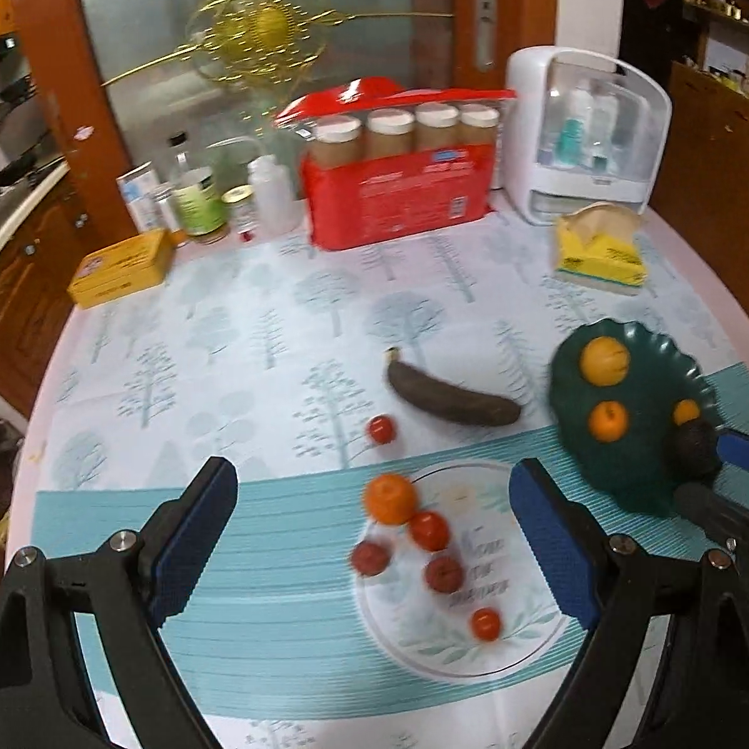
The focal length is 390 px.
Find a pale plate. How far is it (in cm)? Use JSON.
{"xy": [527, 643], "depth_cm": 22.7}
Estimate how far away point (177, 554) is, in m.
0.071
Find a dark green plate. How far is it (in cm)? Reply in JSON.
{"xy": [639, 473], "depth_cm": 29.5}
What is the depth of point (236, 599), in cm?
26.7
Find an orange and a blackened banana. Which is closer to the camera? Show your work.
Orange: pixel (391, 497), depth ~ 28.7 cm
Blackened banana: pixel (452, 395), depth ~ 34.2 cm
Compare the depths: 28.7 < 34.2
Answer: orange
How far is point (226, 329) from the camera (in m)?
0.454
